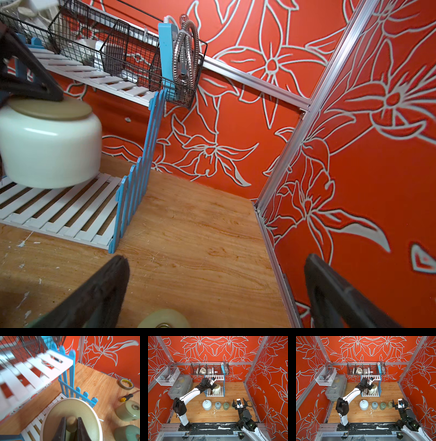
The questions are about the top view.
How far must the jaws travel forward to reach the level of the large cream canister seen at (48,147)? Answer in centimetres. A rough figure will do. Digits only.
Answer:
18
The large cream canister seen at (48,147) - right of the hand or not? Write 1 for yes and 0 for no.
Answer:
0
